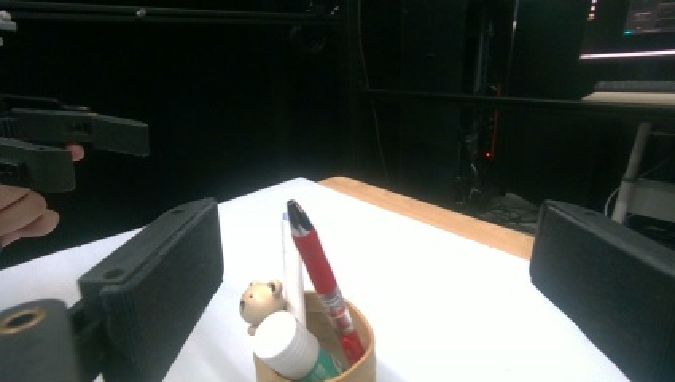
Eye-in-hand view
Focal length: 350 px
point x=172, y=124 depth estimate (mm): 1172
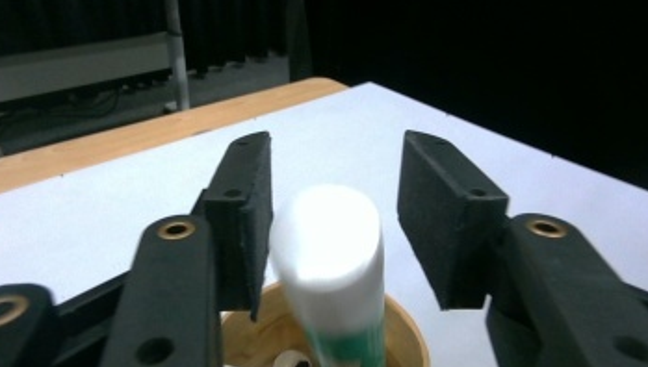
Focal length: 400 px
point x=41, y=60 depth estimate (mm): 1382
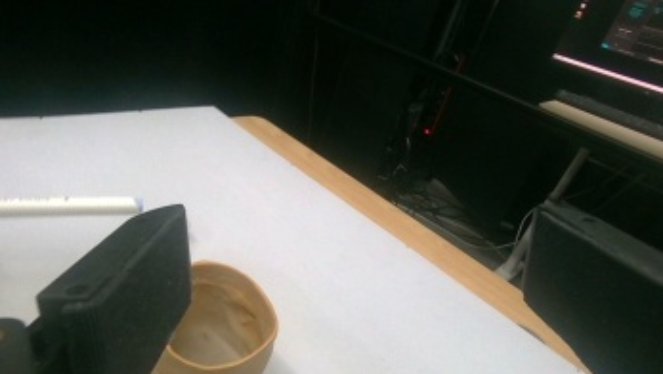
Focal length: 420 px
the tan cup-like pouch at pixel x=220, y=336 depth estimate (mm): 276
